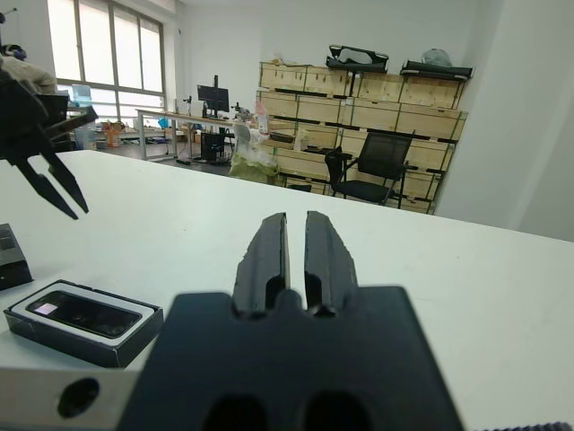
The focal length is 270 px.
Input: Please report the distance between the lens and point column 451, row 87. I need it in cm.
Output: about 237.4 cm
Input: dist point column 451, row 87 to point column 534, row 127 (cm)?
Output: about 76.2 cm
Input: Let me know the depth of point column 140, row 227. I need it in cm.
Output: about 39.9 cm
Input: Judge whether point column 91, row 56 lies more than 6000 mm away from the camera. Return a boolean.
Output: false
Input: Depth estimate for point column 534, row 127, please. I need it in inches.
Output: about 77.8 in
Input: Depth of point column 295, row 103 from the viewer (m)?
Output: about 2.726 m
